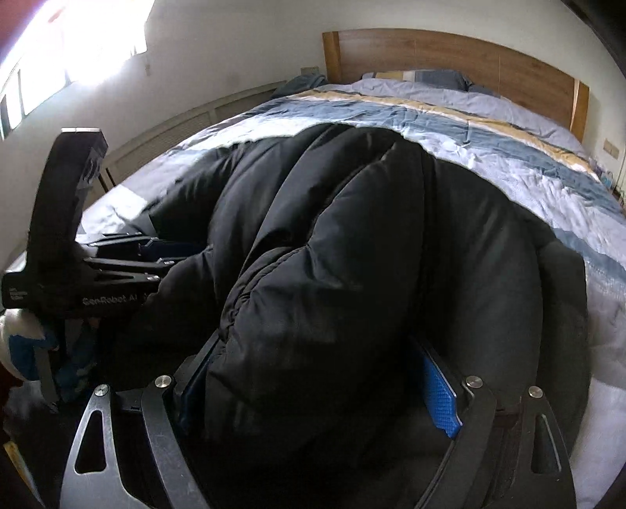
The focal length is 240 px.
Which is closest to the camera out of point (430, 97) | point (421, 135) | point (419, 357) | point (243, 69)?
point (419, 357)

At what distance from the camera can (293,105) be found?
90.2 cm

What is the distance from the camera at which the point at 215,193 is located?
0.640ft

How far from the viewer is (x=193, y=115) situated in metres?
1.121

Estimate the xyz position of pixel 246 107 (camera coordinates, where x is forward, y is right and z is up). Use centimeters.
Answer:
(141.7, -52.2, 114.7)

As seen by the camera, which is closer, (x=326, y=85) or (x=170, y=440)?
(x=170, y=440)

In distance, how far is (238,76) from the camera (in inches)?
47.78

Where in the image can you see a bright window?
[58, 51]

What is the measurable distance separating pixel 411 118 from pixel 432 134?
17.3cm

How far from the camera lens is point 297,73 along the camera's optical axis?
1464mm

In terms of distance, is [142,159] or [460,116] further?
[142,159]

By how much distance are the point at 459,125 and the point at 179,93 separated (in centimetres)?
144.0

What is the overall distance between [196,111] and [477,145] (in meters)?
1.484

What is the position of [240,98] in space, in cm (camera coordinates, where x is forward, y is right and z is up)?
(132.7, -55.3, 118.2)

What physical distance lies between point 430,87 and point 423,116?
53.0cm

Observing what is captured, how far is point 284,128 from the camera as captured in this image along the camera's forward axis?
635 mm

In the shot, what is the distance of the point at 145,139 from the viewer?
93.6 centimetres

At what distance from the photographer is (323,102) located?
2.901ft
